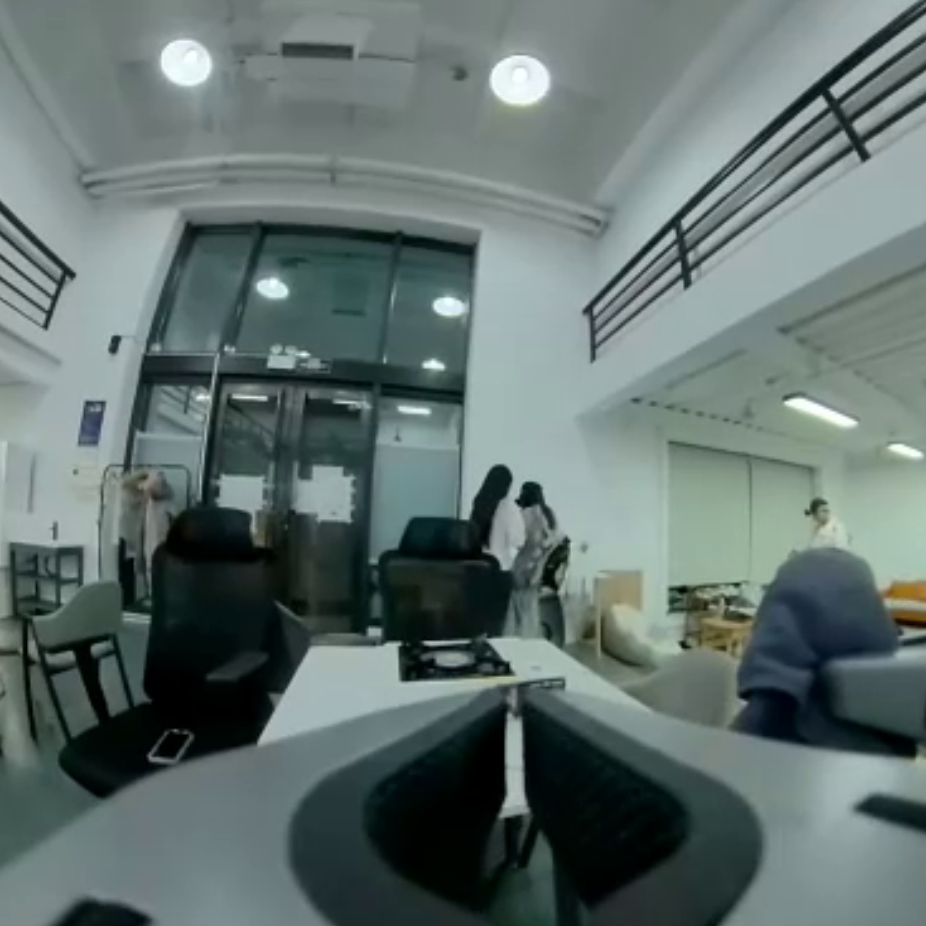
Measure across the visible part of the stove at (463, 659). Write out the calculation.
Real size ≈ 20.4 cm
Edge pixels: (399, 663), (500, 658)
Apparent size = √((500 - 399)² + (663 - 658)²) = 101 px
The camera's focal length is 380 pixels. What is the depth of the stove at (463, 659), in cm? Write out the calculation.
Distance = focal length × real size / apparent size = 380 × 20.4 / 101 = 76.8 cm
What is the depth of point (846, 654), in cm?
12.8
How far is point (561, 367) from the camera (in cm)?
398.6
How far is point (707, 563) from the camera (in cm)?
451.8
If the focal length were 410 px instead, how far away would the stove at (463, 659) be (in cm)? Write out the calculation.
Distance = focal length × real size / apparent size = 410 × 20.4 / 101 = 82.8 cm
